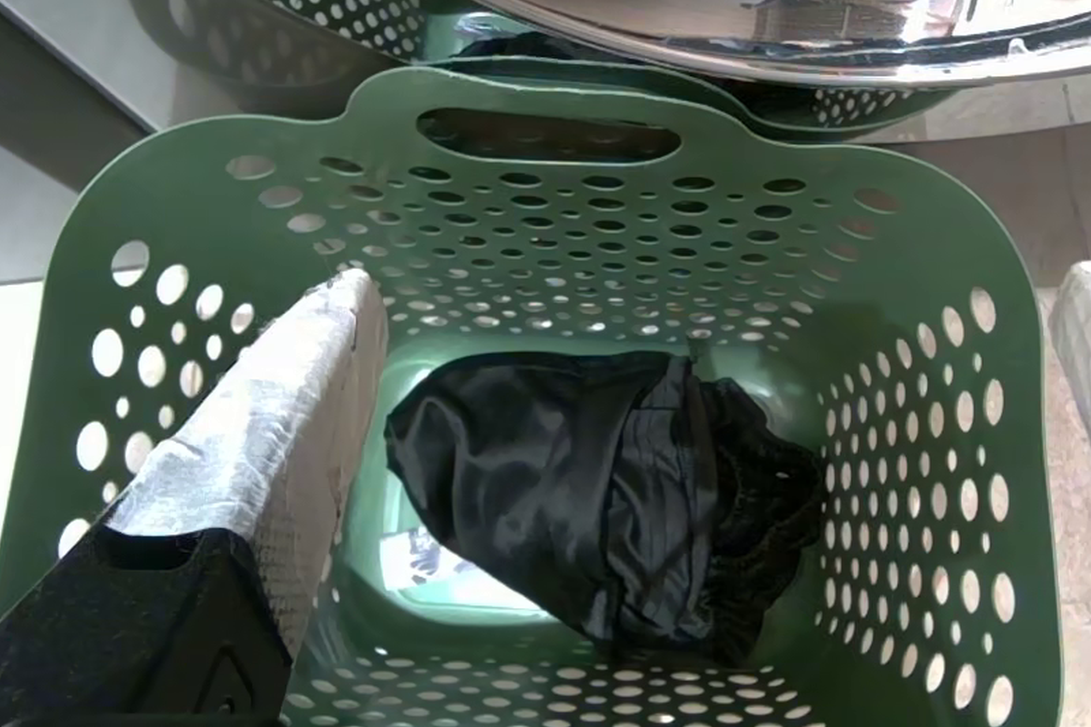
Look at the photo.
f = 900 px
point-to-point distance the laundry basket located at 581,220–the black garment located at 587,465 (cm) = 15.6
camera range to the black garment located at 587,465 (cm) = 51.7
the black garment located at 587,465 tip-to-tip length (cm) = 26.0
the black garment located at 587,465 width across (cm) = 17.5
